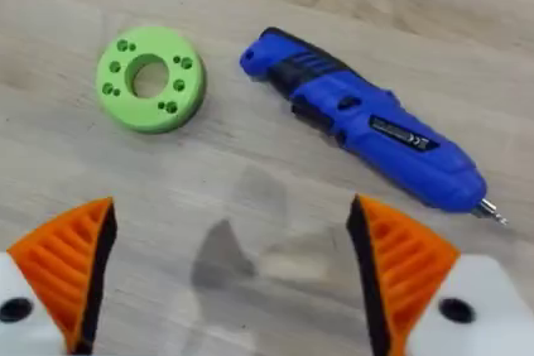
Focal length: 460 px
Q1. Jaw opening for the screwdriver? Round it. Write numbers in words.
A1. Two inches.

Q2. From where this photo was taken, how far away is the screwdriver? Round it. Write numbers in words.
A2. Thirteen inches.

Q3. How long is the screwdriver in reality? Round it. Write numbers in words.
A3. Nine inches.

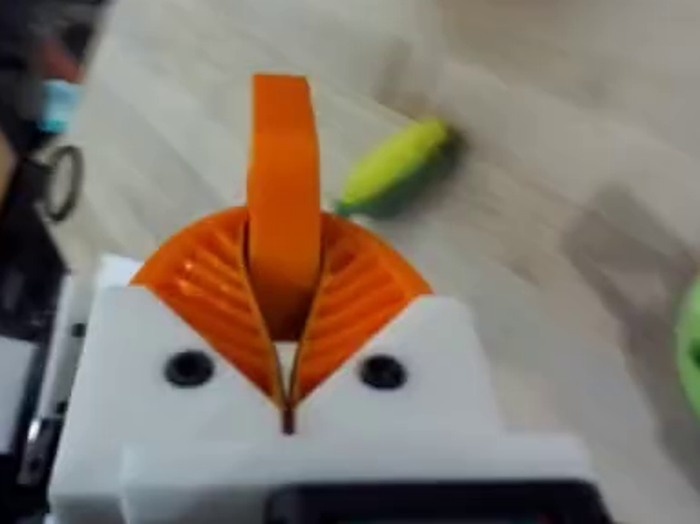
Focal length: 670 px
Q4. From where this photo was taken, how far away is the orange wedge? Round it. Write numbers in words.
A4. Six inches.

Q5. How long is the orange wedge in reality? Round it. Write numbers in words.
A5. Three inches.

